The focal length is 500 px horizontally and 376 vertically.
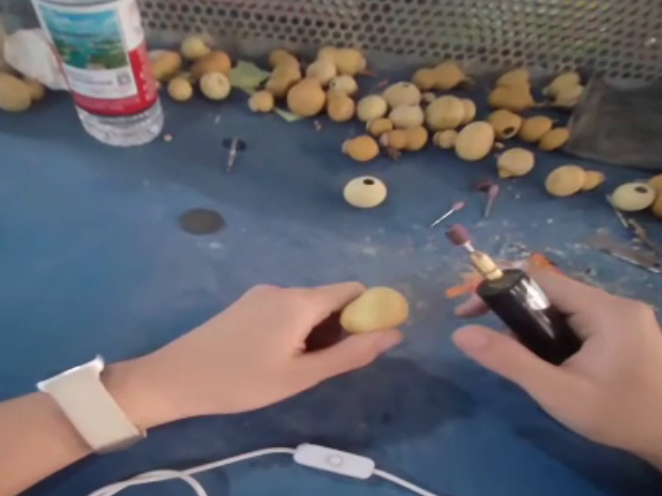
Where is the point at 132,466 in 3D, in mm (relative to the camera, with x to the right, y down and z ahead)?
(-109, 155, 238)

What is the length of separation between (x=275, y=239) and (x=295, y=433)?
7.31 inches

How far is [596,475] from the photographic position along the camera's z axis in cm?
26.1

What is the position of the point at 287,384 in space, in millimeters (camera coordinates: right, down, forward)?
(-25, 105, 283)

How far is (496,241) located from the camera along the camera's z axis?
1.316 feet

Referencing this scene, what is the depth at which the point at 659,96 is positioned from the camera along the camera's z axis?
1.809ft

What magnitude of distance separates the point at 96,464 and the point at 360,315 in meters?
0.197

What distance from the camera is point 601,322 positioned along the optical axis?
251 millimetres

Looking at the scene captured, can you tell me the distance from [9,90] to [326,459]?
1.499ft

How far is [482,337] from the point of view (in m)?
0.246

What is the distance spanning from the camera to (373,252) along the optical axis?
0.380 meters

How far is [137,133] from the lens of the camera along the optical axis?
0.434m

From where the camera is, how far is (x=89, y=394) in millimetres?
205

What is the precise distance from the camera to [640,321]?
9.63 inches

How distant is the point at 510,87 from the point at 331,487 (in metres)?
0.470

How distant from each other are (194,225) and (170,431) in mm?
199

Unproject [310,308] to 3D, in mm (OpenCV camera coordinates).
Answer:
(-13, 50, 317)
